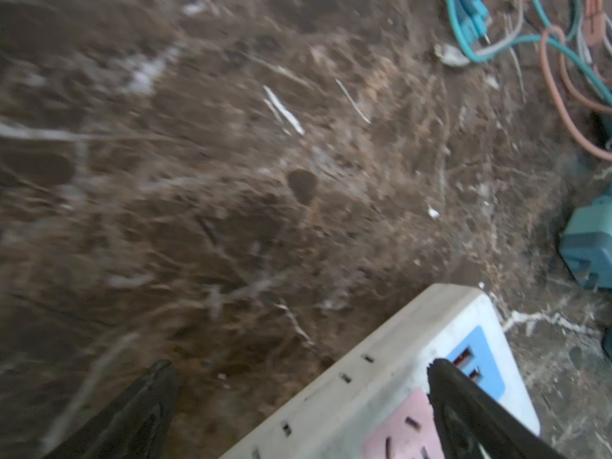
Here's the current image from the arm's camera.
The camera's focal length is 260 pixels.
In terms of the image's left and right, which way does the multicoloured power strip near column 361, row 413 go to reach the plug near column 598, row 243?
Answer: Right
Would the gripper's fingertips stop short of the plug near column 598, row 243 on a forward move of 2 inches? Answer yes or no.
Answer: Yes
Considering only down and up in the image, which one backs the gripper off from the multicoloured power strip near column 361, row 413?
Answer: Up
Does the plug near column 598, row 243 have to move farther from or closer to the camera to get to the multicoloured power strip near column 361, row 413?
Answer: Closer
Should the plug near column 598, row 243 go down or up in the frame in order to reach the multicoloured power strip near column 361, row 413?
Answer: Down
